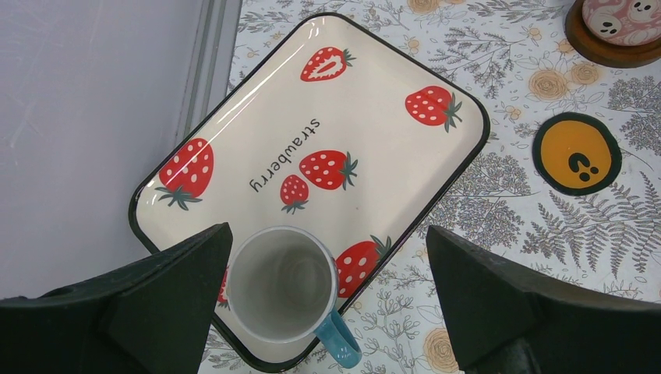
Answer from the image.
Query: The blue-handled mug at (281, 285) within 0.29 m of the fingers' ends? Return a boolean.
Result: true
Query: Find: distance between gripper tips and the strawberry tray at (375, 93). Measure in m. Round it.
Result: 0.28 m
